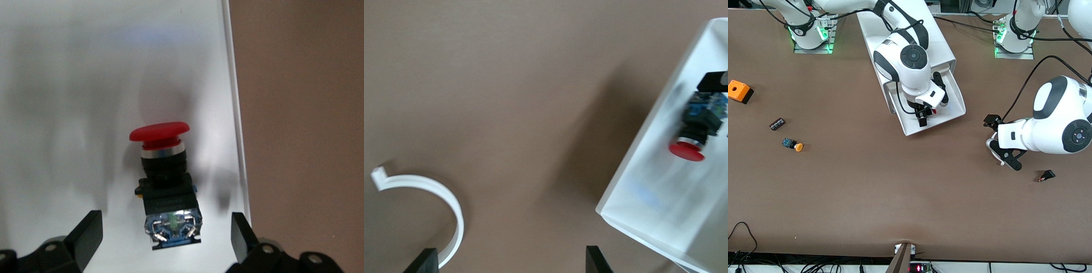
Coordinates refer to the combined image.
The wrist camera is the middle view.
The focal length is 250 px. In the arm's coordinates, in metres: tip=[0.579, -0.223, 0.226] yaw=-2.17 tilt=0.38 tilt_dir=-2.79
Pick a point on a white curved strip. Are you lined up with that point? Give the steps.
White curved strip: pixel (452, 199)
Going straight down, the gripper lands at: (473, 155)
Error right in the image ≈ -0.039 m
Error up in the image ≈ -0.057 m
Image right, in the arm's axes = (cos(yaw), sin(yaw)) = (cos(-2.17), sin(-2.17)) = (-0.564, -0.826)
Image up, in the arm's axes = (-sin(yaw), cos(yaw)) = (0.826, -0.564)
Move = error right · image right + error up · image up = -0.039 · (-0.564, -0.826) + (-0.057) · (0.826, -0.564) = (-0.025, 0.064) m
Target = tip + move = (0.579, -0.223) + (-0.025, 0.064) = (0.554, -0.159) m
Length of the move = √((-0.025)² + 0.064²) = 0.069 m
Lined up (within 0.02 m)? 0.069 ≥ 0.02, so no
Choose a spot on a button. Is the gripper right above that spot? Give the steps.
Button: pixel (698, 123)
Going straight down, the gripper lands at: (473, 155)
Error right in the image ≈ 0.231 m
Error up in the image ≈ 0.057 m
Image right, in the arm's axes = (cos(yaw), sin(yaw)) = (cos(-2.17), sin(-2.17)) = (-0.564, -0.826)
Image up, in the arm's axes = (-sin(yaw), cos(yaw)) = (0.826, -0.564)
Move = error right · image right + error up · image up = 0.231 · (-0.564, -0.826) + 0.057 · (0.826, -0.564) = (-0.083, -0.223) m
Target = tip + move = (0.579, -0.223) + (-0.083, -0.223) = (0.496, -0.446) m
Length of the move = √((-0.083)² + (-0.223)²) = 0.238 m
Lined up (within 0.02 m)? 0.238 ≥ 0.02, so no
